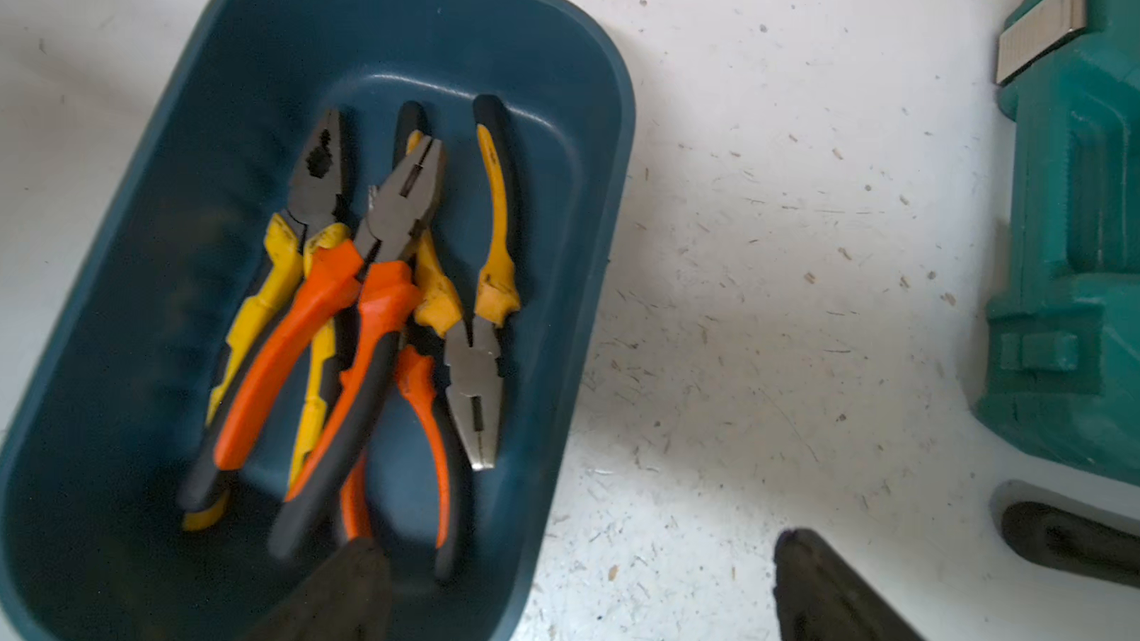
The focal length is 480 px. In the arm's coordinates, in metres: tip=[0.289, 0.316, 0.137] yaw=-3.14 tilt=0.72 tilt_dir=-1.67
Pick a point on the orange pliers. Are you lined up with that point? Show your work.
Orange pliers: pixel (361, 270)
Going straight down, the gripper lands at: (556, 491)
Error right in the picture ≈ -0.088 m
Error up in the picture ≈ 0.087 m
Picture right, in the arm's axes = (cos(yaw), sin(yaw)) = (cos(-3.14), sin(-3.14)) = (-1.000, -0.002)
Picture up, in the arm's axes = (-sin(yaw), cos(yaw)) = (0.002, -1.000)
Move = error right × picture right + error up × picture up = -0.088 × (-1.000, -0.002) + 0.087 × (0.002, -1.000) = (0.088, -0.087) m
Goal = tip + move = (0.289, 0.316) + (0.088, -0.087) = (0.377, 0.229) m
Length of the move = √(0.088² + (-0.087)²) = 0.124 m
Lined up (within 0.02 m)? 0.124 ≥ 0.02, so no
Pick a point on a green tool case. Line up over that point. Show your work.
Green tool case: pixel (1116, 317)
Going straight down, the gripper lands at: (556, 491)
Error right in the picture ≈ 0.231 m
Error up in the picture ≈ 0.071 m
Picture right, in the arm's axes = (cos(yaw), sin(yaw)) = (cos(-3.14), sin(-3.14)) = (-1.000, -0.002)
Picture up, in the arm's axes = (-sin(yaw), cos(yaw)) = (0.002, -1.000)
Move = error right × picture right + error up × picture up = 0.231 × (-1.000, -0.002) + 0.071 × (0.002, -1.000) = (-0.231, -0.071) m
Goal = tip + move = (0.289, 0.316) + (-0.231, -0.071) = (0.058, 0.245) m
Length of the move = √((-0.231)² + (-0.071)²) = 0.242 m
Lined up to begin with (within 0.02 m)? 0.242 ≥ 0.02, so no
